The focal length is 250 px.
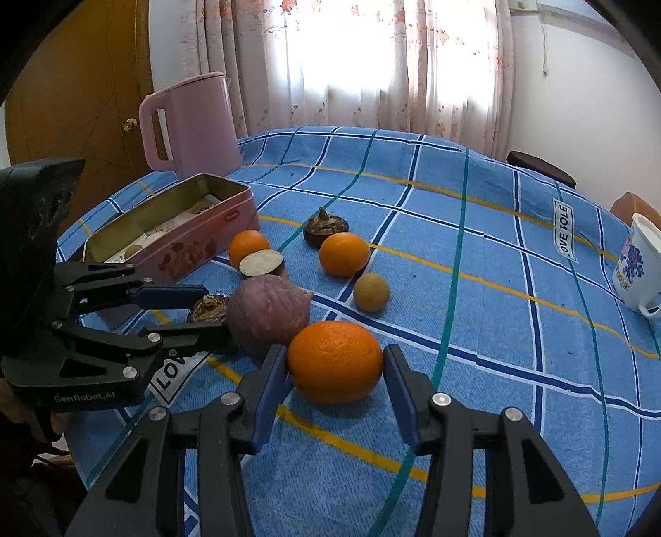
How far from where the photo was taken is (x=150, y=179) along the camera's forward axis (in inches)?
16.31

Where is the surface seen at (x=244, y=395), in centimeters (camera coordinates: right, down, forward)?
(-3.1, 3.9, 7.9)

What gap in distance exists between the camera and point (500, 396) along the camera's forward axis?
4.61 inches

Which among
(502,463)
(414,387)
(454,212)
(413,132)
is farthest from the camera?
(413,132)

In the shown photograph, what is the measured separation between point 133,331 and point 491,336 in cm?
28.2

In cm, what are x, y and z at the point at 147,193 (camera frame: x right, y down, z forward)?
(-38.4, -18.7, 39.4)

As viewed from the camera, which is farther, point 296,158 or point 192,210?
point 296,158

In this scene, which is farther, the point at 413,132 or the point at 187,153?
the point at 413,132

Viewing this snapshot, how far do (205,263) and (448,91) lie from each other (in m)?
1.769

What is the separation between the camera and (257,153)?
459mm

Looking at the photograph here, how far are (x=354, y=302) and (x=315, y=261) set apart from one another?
57 millimetres

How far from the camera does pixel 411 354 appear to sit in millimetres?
147

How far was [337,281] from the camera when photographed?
7.73 inches

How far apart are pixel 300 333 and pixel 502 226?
271 millimetres

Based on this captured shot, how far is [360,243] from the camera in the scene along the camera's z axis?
0.625 feet

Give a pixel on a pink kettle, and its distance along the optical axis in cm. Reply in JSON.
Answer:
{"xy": [189, 124], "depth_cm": 33.2}

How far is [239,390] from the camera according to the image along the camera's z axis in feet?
0.271

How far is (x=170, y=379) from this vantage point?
0.442ft
